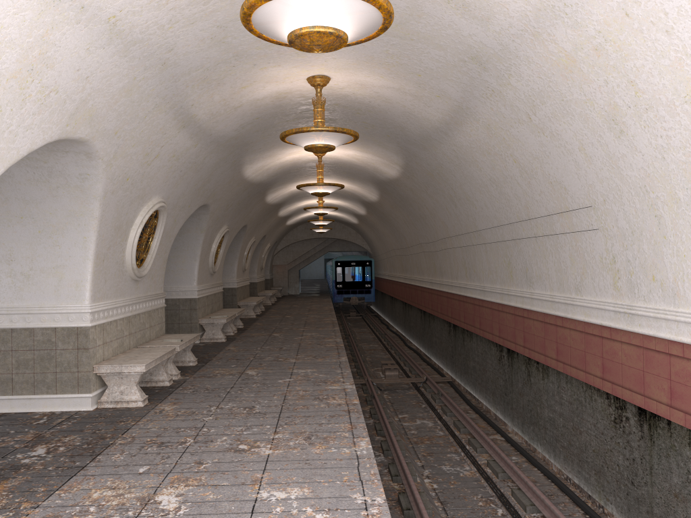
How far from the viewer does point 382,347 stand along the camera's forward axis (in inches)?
782

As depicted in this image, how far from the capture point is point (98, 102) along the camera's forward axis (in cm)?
532

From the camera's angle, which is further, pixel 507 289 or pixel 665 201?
pixel 507 289

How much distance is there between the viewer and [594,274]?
625 cm

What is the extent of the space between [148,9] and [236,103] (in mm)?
3173

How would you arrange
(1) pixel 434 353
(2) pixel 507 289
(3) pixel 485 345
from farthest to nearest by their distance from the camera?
(1) pixel 434 353 > (3) pixel 485 345 > (2) pixel 507 289

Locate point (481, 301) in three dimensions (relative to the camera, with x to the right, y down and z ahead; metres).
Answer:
(2.46, 0.76, 10.82)

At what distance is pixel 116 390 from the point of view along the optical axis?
712cm

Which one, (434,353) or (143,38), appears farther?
(434,353)

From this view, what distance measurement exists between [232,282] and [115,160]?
12.7m

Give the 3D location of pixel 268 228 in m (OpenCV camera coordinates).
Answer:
(-2.95, -1.16, 23.06)

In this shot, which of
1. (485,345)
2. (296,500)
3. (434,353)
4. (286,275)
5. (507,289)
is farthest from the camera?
(286,275)

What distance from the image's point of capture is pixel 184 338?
9.60m

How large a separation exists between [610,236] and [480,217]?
4052 millimetres

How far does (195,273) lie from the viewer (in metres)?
13.0

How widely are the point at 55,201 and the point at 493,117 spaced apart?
16.3 ft

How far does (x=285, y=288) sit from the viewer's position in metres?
33.2

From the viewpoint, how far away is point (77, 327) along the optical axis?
697cm

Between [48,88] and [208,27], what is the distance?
5.08ft

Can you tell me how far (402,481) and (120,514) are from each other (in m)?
3.86

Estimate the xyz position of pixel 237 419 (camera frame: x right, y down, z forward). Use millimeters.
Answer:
(-1158, 1721, 6399)

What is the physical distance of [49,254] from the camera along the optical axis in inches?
273
